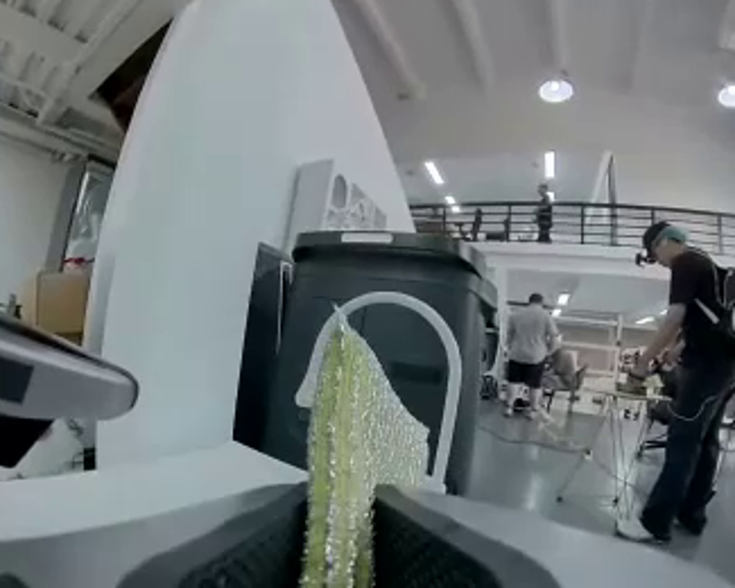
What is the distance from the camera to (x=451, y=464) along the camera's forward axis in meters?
0.739

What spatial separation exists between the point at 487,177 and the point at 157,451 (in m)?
6.648

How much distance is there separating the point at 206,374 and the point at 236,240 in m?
0.300

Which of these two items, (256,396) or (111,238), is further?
(111,238)

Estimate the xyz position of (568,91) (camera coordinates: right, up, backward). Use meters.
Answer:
(3.327, 3.381, -4.795)

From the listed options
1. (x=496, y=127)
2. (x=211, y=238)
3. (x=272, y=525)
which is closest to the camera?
(x=272, y=525)

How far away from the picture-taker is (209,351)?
669 millimetres

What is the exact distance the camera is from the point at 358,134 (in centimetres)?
300.7

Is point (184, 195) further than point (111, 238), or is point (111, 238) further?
point (111, 238)

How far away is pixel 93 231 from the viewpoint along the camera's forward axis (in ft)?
6.215

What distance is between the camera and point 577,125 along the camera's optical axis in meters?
5.122

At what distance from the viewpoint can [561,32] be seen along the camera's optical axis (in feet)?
13.025

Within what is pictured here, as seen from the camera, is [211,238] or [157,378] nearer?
[157,378]

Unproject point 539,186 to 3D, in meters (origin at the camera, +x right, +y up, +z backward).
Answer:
(3.204, 2.032, -5.912)

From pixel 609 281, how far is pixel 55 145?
26.217ft

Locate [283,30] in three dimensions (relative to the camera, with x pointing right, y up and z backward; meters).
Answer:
(-0.216, 0.713, -0.781)

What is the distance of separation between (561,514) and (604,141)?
19.732 feet

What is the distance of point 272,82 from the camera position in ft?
2.542

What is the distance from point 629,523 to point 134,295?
231.3cm

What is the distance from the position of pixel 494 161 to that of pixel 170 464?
258.75 inches

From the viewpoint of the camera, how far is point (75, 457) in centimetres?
62.7

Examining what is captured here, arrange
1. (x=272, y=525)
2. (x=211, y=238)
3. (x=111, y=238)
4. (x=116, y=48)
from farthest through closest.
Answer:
(x=116, y=48)
(x=111, y=238)
(x=211, y=238)
(x=272, y=525)

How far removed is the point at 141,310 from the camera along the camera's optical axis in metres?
0.564
